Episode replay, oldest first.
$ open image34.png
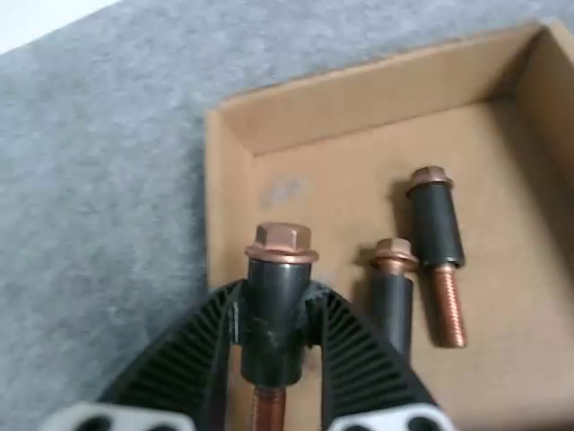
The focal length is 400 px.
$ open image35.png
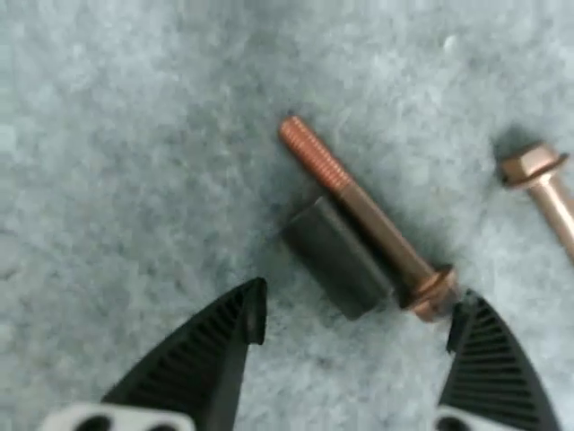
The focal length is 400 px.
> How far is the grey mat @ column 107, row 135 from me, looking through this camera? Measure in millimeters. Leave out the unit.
121
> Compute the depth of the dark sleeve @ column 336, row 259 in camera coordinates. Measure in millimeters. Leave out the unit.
111
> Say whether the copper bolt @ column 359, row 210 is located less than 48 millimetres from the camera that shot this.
nope
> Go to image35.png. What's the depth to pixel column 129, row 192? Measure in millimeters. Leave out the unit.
120
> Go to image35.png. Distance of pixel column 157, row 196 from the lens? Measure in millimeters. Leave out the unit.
120
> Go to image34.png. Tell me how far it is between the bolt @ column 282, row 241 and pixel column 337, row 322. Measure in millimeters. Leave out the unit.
27
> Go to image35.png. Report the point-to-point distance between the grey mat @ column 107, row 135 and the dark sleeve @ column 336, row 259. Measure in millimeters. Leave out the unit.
77
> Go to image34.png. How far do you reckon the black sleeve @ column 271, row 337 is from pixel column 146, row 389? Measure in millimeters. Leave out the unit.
42
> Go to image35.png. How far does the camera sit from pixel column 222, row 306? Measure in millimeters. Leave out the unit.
105
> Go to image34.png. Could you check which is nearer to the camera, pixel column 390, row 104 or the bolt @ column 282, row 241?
bolt @ column 282, row 241
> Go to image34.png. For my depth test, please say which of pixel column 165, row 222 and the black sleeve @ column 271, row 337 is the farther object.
pixel column 165, row 222
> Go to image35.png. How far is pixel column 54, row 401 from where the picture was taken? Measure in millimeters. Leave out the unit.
113
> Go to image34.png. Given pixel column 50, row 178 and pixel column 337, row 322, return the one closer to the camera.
pixel column 337, row 322
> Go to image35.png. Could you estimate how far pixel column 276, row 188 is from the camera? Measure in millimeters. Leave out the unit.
124
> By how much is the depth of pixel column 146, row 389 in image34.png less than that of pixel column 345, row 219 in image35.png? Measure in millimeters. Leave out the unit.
36
